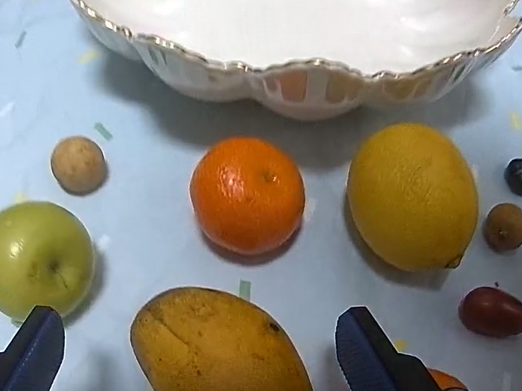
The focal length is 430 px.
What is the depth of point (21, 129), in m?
0.23
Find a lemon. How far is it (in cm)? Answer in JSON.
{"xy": [412, 195], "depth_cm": 14.0}
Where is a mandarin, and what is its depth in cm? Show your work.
Position in the image: (248, 195)
Opposite edges: (247, 137), (247, 257)
Span in the image = 257 - 137 = 120 px
Actual span ≈ 4.7 cm
Depth = focal length × actual span / span in the image = 430 × 4.7 / 120 = 16.8 cm
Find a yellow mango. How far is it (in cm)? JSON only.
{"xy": [225, 375], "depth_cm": 12.3}
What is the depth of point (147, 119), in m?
0.23
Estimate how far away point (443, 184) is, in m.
0.14
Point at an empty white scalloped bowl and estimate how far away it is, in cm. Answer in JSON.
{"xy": [275, 15], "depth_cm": 26.8}
